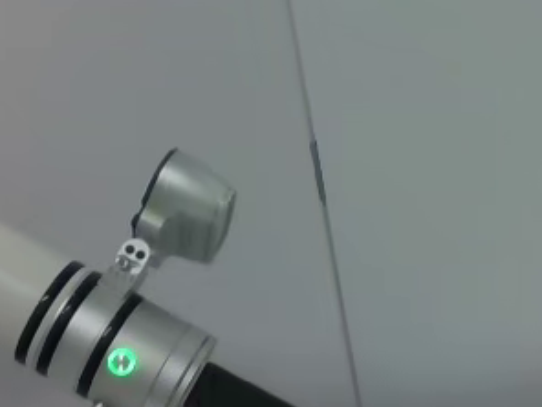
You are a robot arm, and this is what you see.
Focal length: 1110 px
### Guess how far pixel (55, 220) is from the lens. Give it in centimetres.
77.0 centimeters

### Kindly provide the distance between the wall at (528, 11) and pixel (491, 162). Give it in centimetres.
11.4 centimeters

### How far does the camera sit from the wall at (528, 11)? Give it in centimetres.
80.6 centimeters

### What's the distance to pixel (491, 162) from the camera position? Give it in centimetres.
81.9 centimeters

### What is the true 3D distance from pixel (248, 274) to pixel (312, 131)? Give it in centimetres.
11.2 centimeters

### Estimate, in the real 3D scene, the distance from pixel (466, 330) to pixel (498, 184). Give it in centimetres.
11.4 centimeters

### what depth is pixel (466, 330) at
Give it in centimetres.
83.4 centimeters

